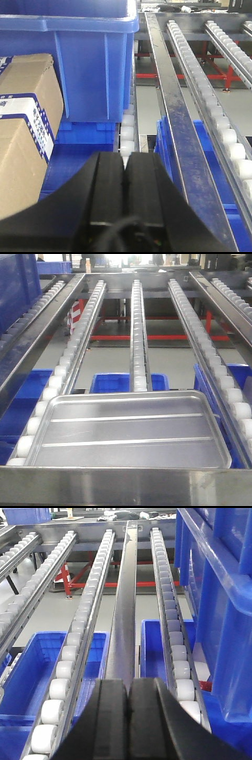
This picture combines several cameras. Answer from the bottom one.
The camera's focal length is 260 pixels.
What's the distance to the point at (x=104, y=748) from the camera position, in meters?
0.07 meters.
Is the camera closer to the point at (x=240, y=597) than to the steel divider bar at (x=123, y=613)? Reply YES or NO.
YES.
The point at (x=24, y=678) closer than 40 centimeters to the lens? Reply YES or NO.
NO.
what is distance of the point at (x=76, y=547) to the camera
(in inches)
41 inches.
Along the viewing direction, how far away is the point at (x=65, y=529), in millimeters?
1015 millimeters.
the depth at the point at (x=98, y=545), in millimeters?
1032 millimeters.
